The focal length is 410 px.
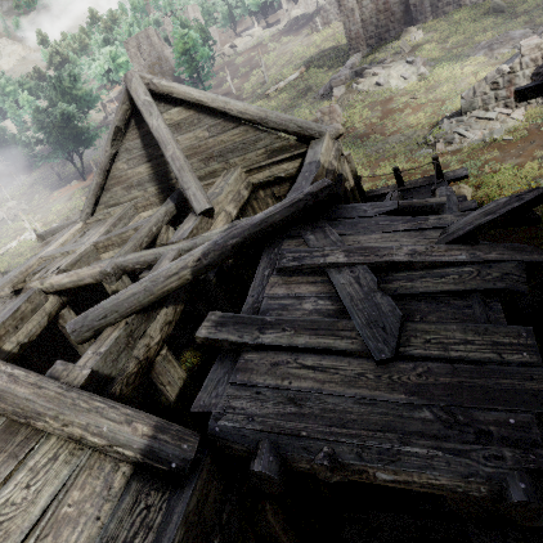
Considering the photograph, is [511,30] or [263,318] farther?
[511,30]

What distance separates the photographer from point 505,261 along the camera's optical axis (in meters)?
4.99

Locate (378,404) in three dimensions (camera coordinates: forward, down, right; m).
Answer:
(3.70, 1.19, 0.93)

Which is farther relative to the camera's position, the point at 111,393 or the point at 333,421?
the point at 111,393

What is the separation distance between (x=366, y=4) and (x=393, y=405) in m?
39.3

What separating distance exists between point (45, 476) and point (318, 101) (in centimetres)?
3115

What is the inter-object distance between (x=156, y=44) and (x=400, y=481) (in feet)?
275

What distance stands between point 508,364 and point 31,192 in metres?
77.5

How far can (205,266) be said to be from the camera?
6505mm

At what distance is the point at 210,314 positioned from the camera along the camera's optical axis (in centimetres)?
499

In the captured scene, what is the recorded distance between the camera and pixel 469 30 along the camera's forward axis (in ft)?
94.4

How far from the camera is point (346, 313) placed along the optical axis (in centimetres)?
480

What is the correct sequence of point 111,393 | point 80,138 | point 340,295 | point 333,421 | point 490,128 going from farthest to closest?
point 80,138 > point 490,128 > point 111,393 > point 340,295 > point 333,421

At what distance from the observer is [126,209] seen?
1280 centimetres

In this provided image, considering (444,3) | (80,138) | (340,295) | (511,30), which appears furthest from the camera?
(80,138)

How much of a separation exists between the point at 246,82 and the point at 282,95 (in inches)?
696

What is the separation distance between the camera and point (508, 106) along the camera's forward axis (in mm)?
19104

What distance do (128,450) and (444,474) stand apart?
2.53 meters

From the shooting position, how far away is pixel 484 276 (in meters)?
4.85

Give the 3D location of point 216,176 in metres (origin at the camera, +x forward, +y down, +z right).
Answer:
(12.08, -2.73, -1.65)

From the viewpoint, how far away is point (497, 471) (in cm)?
311

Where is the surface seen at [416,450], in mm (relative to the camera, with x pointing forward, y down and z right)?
(3294, 1415, 1116)

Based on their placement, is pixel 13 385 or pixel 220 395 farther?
pixel 220 395
